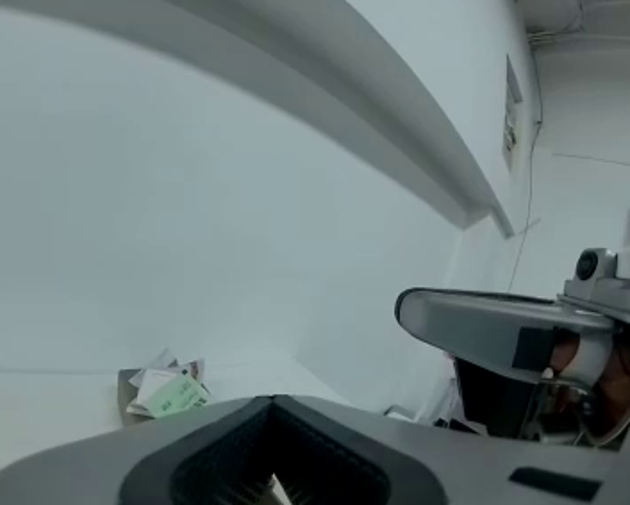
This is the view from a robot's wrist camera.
closer: point (215, 359) or point (509, 240) = point (215, 359)
distance from camera to point (404, 313) (cm) = 13.3
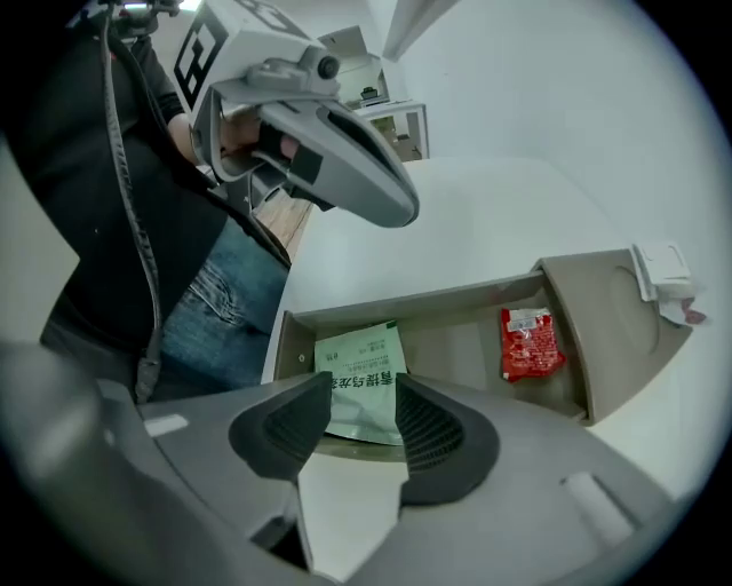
closer: point (337, 358) or point (396, 305) = point (396, 305)
distance from camera to point (356, 367) (cm) = 15.6
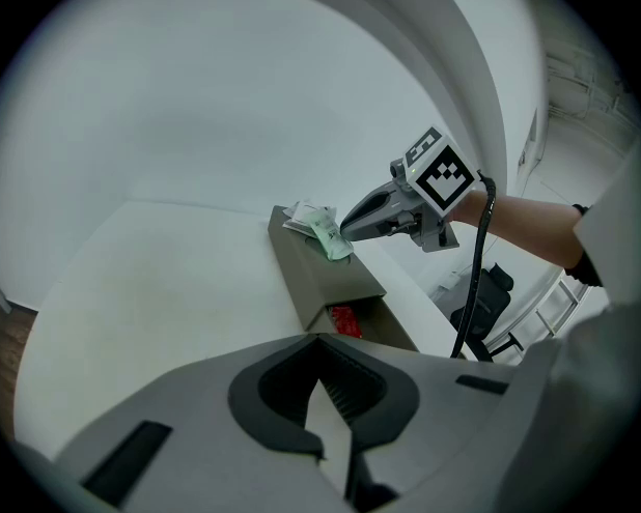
closer: point (269, 319) or point (266, 120) = point (269, 319)
distance from camera to point (378, 333) (cm) = 22.1
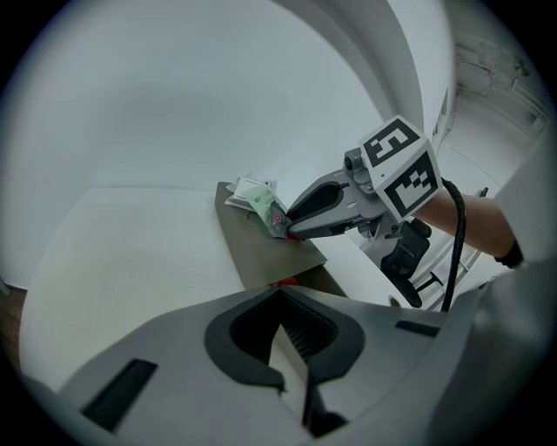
closer: point (385, 185) or point (353, 110) = point (385, 185)
distance from camera to point (245, 142) (cm) = 31.9
